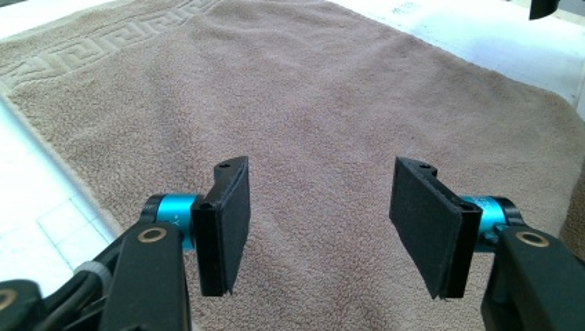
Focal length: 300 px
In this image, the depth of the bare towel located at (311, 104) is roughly 0.26 meters.
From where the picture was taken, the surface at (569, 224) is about 0.20 meters away.
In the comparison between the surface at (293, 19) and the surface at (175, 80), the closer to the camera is the surface at (175, 80).
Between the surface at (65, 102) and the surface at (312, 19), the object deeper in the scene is the surface at (312, 19).
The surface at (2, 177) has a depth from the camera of 0.19 meters.
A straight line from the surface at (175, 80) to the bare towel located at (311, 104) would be 0.12 meters long.
